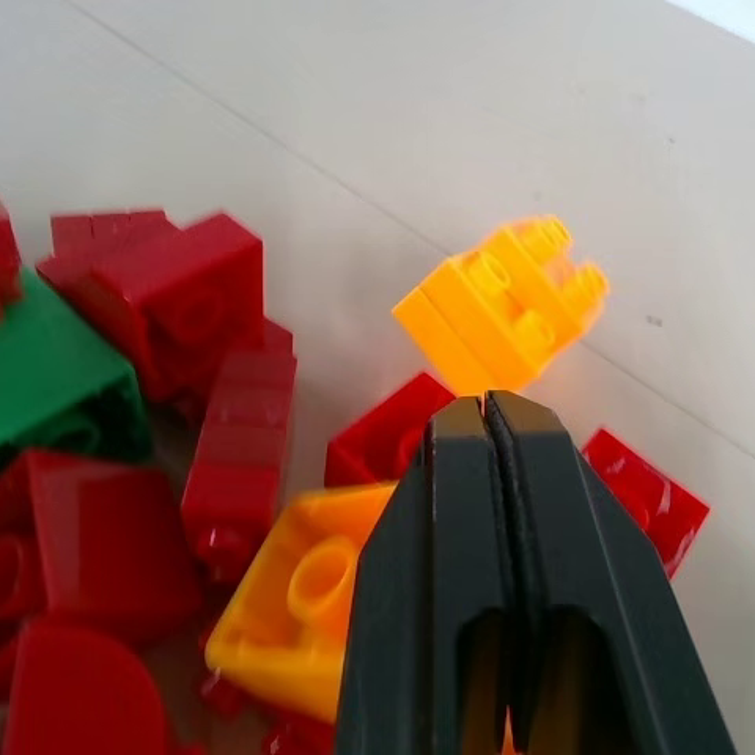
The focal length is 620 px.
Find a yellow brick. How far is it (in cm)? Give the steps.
Pixel: (502, 307)
Edges: (464, 253), (550, 361)
Size in pixels = sqrt((550 - 464)^2 + (361 - 253)^2) = 138 px
True size: about 3.3 cm
Distance = focal length * true size / size in pixels = 620 * 3.3 / 138 = 14.8 cm
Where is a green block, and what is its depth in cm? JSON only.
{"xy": [38, 379], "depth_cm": 11.9}
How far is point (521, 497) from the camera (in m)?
0.07
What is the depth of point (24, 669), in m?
0.09
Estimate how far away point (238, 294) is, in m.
0.14
